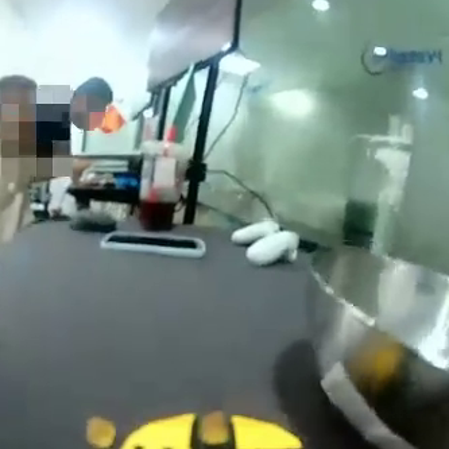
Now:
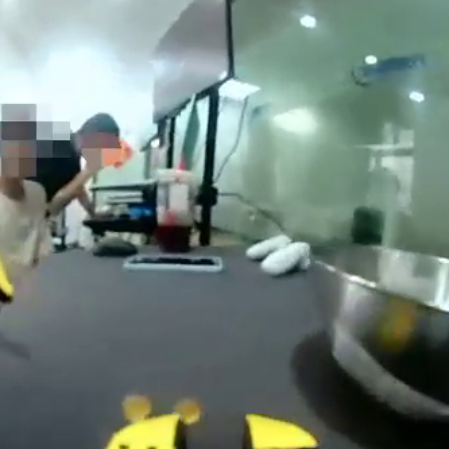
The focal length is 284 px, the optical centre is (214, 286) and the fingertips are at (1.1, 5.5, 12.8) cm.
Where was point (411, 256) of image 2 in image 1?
[414, 271]
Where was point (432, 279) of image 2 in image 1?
[432, 301]
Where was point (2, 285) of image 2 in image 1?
out of view
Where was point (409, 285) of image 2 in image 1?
[407, 312]
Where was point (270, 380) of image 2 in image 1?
[248, 382]
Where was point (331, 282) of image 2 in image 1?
[326, 302]
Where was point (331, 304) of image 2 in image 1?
[322, 326]
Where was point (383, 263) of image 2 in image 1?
[384, 281]
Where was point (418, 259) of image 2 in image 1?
[422, 276]
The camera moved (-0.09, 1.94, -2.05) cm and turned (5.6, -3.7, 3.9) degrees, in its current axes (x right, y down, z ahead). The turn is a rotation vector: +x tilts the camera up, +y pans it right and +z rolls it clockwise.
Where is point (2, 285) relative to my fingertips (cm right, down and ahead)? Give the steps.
Same point in image 1: out of view, so can't triangulate
Depth ≈ 16.0 cm
Right of the camera ≈ -15.1 cm
Down from the camera ≈ -0.1 cm
Offset = (right, down, depth) − fingertips = (-15.1, -0.1, 16.0) − (1.1, 5.5, 12.8) = (-16.2, -5.6, 3.2) cm
Between the fingers? no
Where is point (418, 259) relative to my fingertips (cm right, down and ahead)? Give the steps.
Same point in image 1: (422, 276)
Lens distortion: too large to triangulate
Depth ≈ 21.9 cm
Right of the camera ≈ 19.6 cm
Down from the camera ≈ -2.6 cm
Offset = (right, down, depth) − fingertips = (19.6, -2.6, 21.9) − (1.1, 5.5, 12.8) = (18.5, -8.1, 9.1) cm
Between the fingers? no
